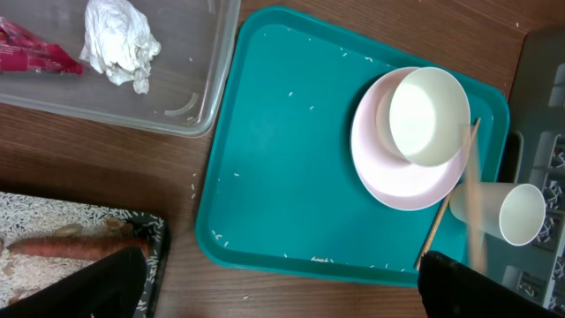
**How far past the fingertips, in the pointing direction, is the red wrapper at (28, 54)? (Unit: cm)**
around 19.1 cm

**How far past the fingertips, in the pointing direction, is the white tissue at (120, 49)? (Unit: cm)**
around 20.3 cm

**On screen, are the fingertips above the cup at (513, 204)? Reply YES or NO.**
NO

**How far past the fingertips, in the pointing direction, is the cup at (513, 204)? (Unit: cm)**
around 23.4 cm

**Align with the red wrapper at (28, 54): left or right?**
left

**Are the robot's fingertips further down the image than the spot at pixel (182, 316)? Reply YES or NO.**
NO

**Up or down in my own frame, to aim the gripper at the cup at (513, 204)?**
down

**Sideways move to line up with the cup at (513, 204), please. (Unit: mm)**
297 mm right

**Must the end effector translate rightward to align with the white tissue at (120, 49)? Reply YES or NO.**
NO

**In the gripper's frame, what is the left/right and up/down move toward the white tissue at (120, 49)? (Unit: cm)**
14.6 cm left, then 4.9 cm up

